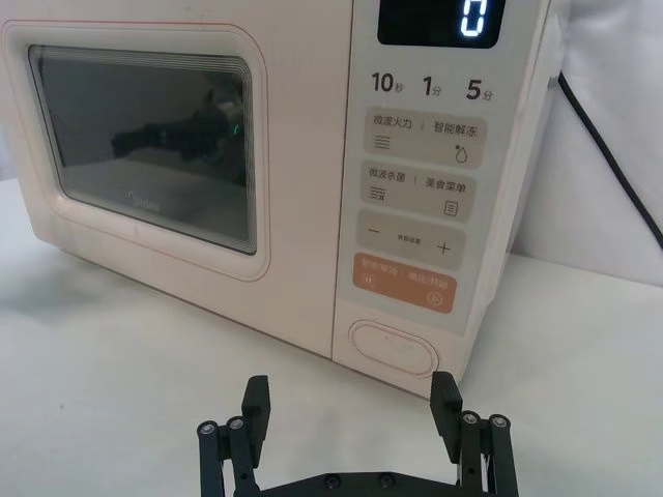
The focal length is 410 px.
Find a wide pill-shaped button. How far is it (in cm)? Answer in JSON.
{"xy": [393, 346], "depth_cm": 24.8}
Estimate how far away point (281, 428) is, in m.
0.24
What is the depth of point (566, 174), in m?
0.44
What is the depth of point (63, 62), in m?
0.31
